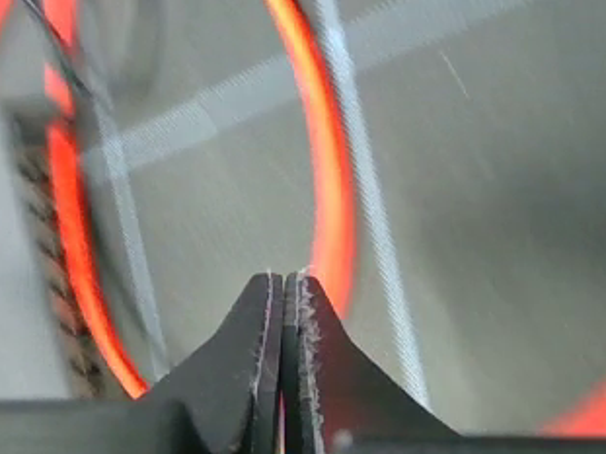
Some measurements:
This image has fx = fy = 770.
**Work out how far the point at 347,108 is from the camera's viewpoint. Answer in centimeters. Digits only.**
19.4

**Estimate the distance from the camera to the point at 2,176. Answer in centimeters. Digits only.**
27.3

**Let me know the depth of the point at 277,59. Answer in centimeters. Digits only.**
20.8

**Where along the depth axis is the point at 523,189, counting from the camera? Answer in centimeters. Digits only.**
16.5

**Based on this photo, what's the distance between the point at 277,59 and the point at 390,10? Answer in centimeters. Digits only.**
3.9

